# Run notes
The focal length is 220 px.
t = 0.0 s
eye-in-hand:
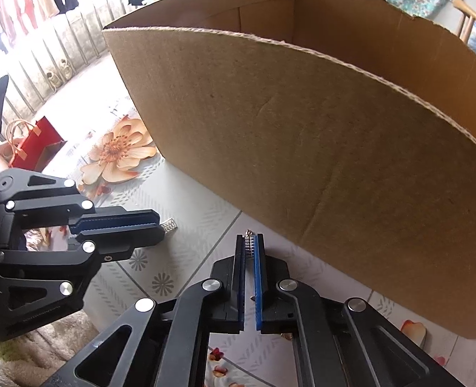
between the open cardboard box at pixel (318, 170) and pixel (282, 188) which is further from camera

pixel (282, 188)

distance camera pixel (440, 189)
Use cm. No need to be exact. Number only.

3

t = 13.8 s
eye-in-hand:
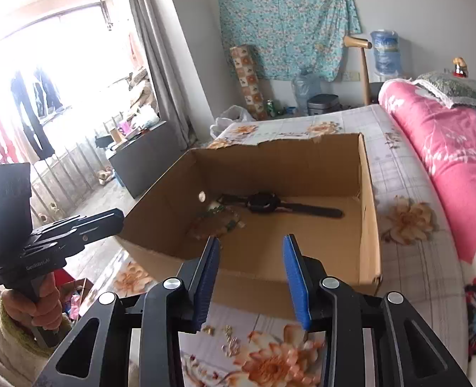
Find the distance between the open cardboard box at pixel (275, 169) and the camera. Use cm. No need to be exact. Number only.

35

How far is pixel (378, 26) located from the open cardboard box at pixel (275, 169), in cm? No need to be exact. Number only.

199

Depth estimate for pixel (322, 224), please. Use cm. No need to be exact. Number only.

30

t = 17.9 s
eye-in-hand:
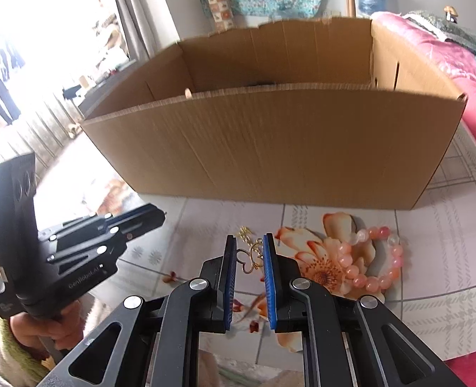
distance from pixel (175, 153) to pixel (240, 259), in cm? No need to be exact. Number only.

10

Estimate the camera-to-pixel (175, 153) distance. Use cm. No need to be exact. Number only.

16

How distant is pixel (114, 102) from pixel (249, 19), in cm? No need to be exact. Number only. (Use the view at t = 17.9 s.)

212

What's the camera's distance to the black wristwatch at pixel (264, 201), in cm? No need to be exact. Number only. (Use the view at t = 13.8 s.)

36

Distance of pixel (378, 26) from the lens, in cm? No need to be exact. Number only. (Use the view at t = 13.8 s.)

116

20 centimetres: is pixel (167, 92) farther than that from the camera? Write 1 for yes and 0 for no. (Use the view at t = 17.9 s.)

1

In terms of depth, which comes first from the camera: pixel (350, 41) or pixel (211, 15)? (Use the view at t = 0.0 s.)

pixel (211, 15)

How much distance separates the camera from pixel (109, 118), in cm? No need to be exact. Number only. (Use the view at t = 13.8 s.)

231

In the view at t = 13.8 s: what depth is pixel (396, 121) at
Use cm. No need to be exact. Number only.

48

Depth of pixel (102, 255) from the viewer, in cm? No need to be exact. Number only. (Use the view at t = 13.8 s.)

120

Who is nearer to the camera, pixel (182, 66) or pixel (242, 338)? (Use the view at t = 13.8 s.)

pixel (242, 338)

